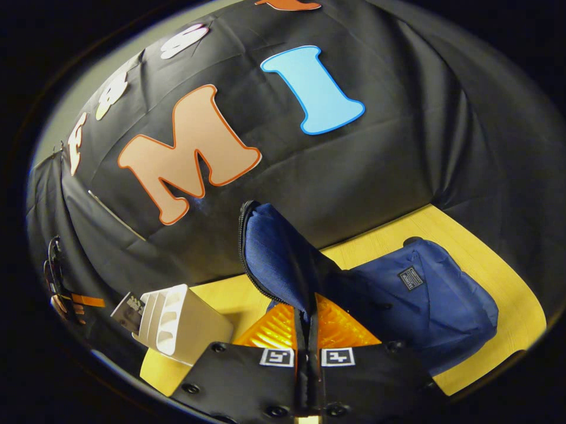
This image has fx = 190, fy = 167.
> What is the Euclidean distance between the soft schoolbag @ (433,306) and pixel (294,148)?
432 millimetres
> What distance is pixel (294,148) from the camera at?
396 millimetres
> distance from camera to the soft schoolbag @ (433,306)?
178 millimetres
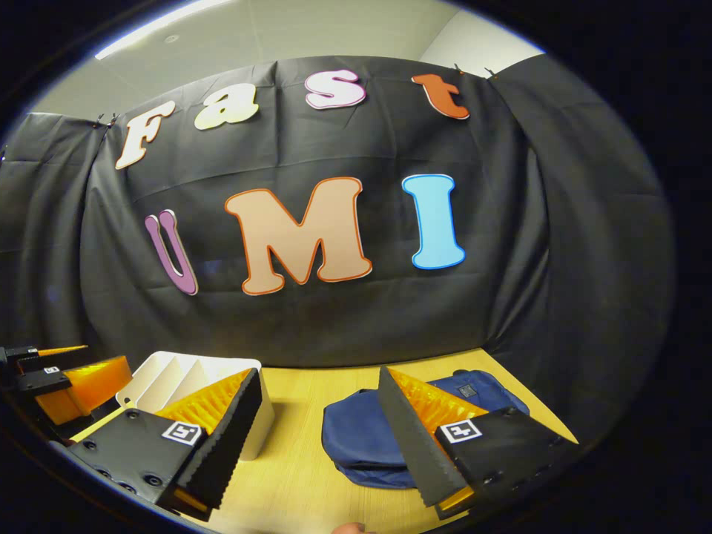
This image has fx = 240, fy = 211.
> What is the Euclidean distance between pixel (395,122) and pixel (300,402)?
893 millimetres
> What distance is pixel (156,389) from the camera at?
317 millimetres
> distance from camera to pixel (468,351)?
689 millimetres
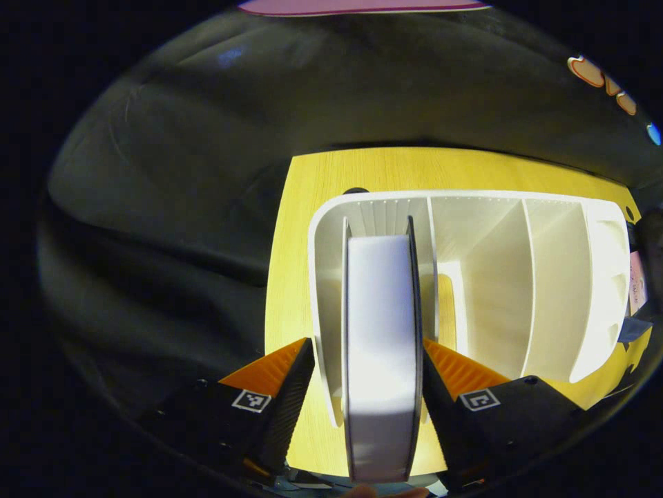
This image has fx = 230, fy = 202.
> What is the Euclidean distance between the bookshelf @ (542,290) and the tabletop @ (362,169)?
346 millimetres
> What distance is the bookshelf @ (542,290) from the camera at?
167 millimetres
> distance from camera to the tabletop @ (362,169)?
360 millimetres
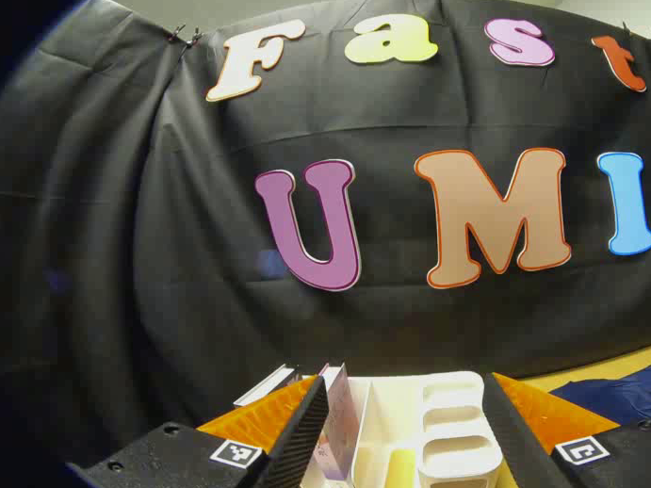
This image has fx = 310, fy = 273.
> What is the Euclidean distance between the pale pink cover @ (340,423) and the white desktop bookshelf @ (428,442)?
133 millimetres
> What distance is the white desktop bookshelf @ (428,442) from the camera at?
279 millimetres
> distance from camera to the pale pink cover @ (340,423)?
364 millimetres
